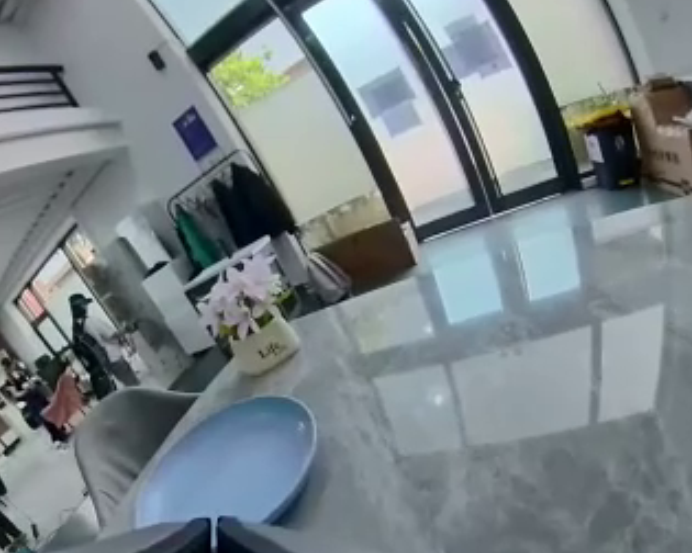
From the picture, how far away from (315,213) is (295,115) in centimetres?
94.8

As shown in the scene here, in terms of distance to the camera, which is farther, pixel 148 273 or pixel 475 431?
pixel 148 273

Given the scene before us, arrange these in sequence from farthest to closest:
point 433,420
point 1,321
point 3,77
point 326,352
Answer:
1. point 1,321
2. point 3,77
3. point 326,352
4. point 433,420

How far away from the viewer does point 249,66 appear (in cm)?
300.3

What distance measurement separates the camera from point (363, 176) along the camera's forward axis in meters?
3.24

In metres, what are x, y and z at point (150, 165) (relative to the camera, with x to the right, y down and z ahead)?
(-1.890, -1.247, 3.045)

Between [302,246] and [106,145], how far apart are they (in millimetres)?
2196

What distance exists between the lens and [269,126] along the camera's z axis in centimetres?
317.0

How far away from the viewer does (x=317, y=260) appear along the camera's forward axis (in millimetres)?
2897

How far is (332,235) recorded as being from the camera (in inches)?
134.12

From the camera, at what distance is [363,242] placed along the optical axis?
9.442 ft

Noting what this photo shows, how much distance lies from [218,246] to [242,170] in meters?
0.74

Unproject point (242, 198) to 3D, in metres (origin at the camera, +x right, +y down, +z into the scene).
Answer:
(-0.840, -0.692, 2.802)

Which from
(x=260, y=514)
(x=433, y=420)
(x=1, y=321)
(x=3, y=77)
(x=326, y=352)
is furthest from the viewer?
(x=1, y=321)

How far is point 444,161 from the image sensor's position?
123.77 inches

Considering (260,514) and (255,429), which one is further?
(255,429)

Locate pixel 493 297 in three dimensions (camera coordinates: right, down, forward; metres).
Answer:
(0.218, 0.024, 0.516)

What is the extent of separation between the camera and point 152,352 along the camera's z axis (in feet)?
11.06

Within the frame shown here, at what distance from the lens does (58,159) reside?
2.15 metres

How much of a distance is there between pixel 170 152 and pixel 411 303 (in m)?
3.25

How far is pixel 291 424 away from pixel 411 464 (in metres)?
0.16

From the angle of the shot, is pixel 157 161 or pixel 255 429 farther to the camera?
pixel 157 161

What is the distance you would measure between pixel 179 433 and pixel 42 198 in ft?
13.88
